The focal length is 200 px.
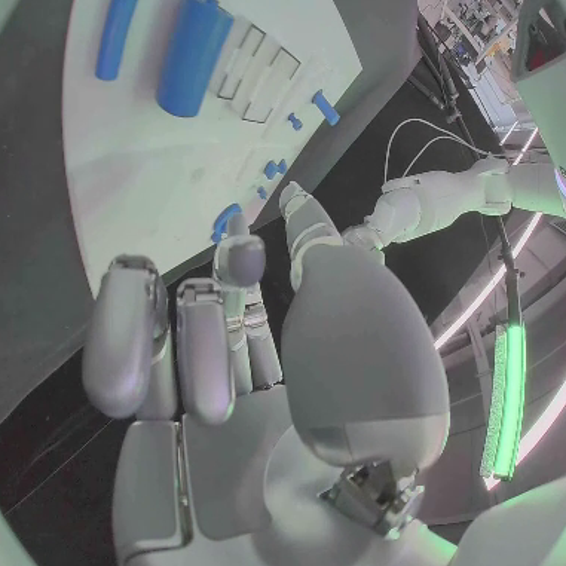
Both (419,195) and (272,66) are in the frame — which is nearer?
(272,66)

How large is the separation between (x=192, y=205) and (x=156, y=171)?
0.306 ft

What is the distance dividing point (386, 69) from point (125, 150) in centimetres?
52.9

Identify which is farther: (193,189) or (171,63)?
(193,189)

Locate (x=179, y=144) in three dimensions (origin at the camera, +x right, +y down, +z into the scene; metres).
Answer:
(-0.097, -0.101, 0.153)

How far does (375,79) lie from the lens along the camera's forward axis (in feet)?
1.102

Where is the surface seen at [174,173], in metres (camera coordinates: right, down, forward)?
(-0.112, -0.089, 0.176)

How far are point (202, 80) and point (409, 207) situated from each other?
0.413m

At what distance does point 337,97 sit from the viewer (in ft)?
0.980

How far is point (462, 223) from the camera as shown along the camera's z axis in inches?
33.30

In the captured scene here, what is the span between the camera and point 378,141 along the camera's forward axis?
661mm

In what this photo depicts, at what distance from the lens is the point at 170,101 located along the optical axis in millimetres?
92

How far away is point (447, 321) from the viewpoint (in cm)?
245.1

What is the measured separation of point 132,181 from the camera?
5.52 inches

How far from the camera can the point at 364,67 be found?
0.265 m

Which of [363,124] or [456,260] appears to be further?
[456,260]

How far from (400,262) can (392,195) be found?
748mm

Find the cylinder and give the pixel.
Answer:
(189, 55)
